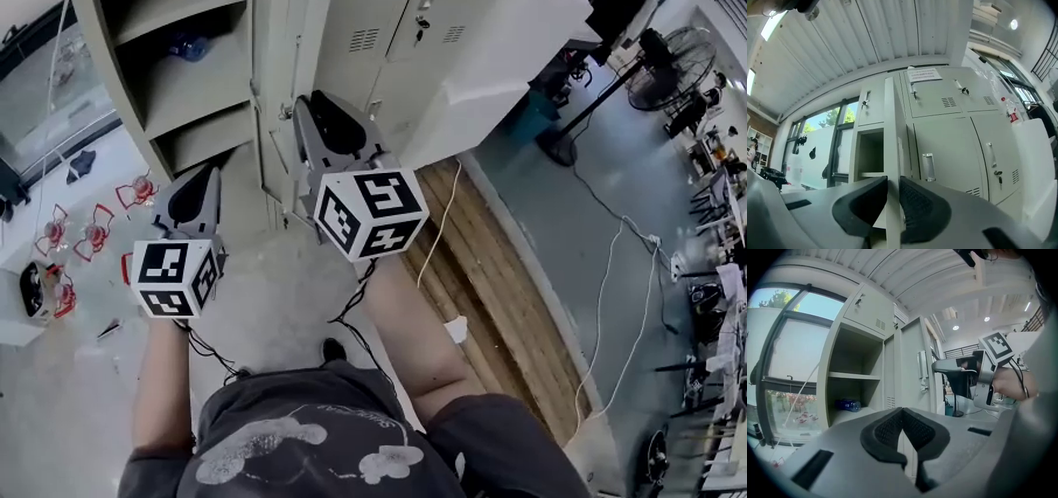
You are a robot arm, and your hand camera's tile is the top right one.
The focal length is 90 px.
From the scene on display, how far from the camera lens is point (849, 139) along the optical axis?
126.7 centimetres

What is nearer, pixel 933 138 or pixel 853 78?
pixel 933 138

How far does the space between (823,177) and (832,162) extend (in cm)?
29.4

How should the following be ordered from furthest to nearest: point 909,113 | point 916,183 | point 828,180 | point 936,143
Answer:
1. point 828,180
2. point 909,113
3. point 936,143
4. point 916,183

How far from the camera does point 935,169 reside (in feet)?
1.013

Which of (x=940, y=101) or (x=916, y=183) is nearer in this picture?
(x=916, y=183)

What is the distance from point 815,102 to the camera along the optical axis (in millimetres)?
1518

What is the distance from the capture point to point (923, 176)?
0.301 metres

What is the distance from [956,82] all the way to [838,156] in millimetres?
1707

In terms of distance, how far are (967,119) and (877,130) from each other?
1.488 ft

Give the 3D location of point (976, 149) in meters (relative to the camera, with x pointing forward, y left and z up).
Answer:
(0.321, -0.326, -0.100)

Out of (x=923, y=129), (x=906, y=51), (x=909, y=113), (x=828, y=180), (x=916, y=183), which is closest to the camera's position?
(x=916, y=183)

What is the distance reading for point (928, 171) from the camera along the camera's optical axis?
0.308 metres

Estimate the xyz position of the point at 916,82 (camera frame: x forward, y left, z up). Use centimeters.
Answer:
(55.2, -8.9, 27.4)

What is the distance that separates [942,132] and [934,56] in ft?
5.564

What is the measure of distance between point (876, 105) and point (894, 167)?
44.8 centimetres

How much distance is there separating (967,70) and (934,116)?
578mm

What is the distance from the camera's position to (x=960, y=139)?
351 millimetres

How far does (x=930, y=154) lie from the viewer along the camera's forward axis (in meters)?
0.338

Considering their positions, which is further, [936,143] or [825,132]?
[825,132]

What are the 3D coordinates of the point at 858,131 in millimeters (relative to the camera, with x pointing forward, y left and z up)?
(434, 236, -32)

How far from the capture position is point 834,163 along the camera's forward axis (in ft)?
3.459

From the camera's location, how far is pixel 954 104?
0.440 m
